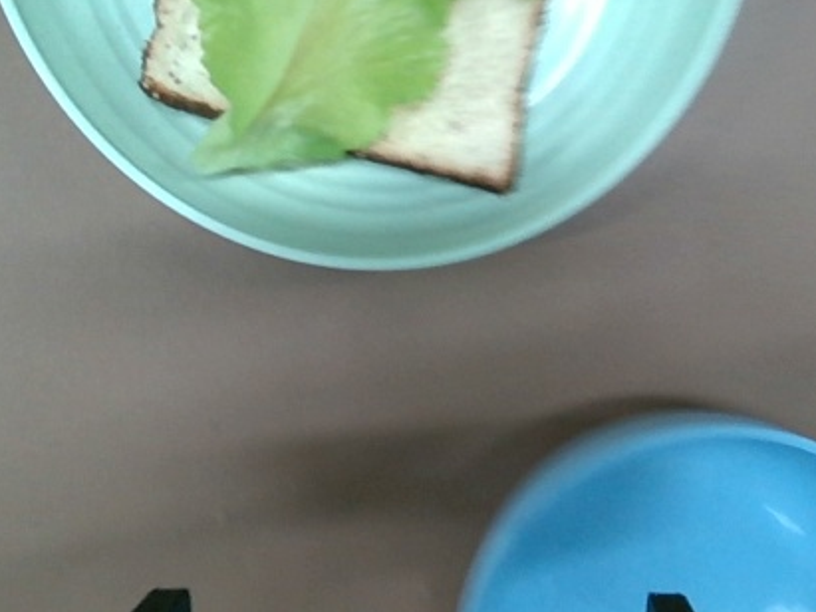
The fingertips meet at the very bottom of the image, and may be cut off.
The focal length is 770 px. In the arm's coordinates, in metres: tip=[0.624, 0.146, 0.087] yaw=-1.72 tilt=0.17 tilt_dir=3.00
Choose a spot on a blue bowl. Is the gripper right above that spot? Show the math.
Blue bowl: at (807, 567)
Where the gripper would land: (438, 433)
Error right in the image ~ 0.119 m
Error up in the image ~ -0.043 m
Image right, in the arm's axes = (cos(yaw), sin(yaw)) = (cos(-1.72), sin(-1.72)) = (-0.149, -0.989)
Image up, in the arm's axes = (-sin(yaw), cos(yaw)) = (0.989, -0.149)
Move = error right * image right + error up * image up = 0.119 * (-0.149, -0.989) + (-0.043) * (0.989, -0.149) = (-0.060, -0.111) m
Goal = tip + move = (0.624, 0.146) + (-0.060, -0.111) = (0.564, 0.035) m
Length of the move = sqrt((-0.060)**2 + (-0.111)**2) = 0.126 m
Lined up (within 0.02 m)? 0.126 >= 0.02, so no
